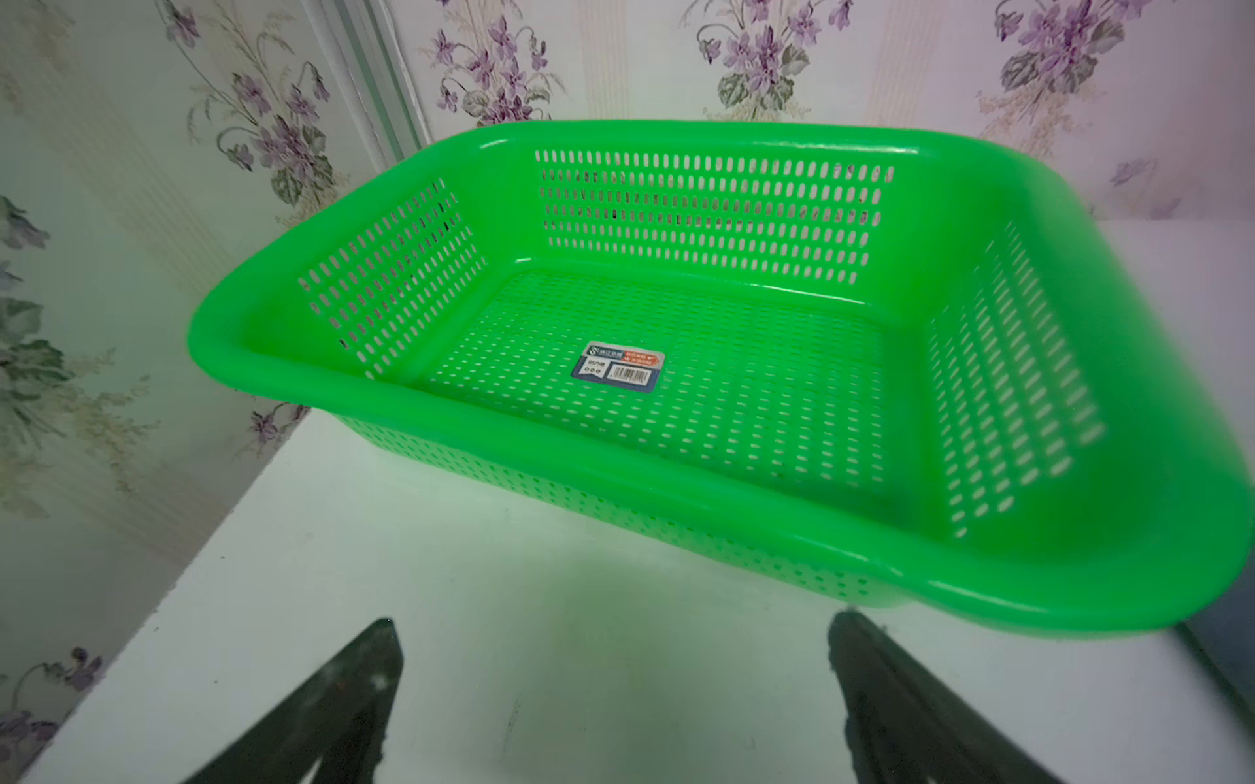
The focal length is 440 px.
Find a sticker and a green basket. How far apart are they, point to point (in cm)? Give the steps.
Sticker: at (621, 366), depth ≈ 28.6 cm
Green basket: at (925, 417), depth ≈ 22.5 cm
Offset in the image plane ≈ 15.8 cm
Depth offset = 28.6 - 22.5 = 6.1 cm
Straight-line distance = √(offset in the image plane² + depth offset²) = √(15.8² + 6.1²) = 16.9 cm
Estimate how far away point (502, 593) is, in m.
0.198
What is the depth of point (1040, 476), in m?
0.146
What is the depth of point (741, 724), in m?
0.159
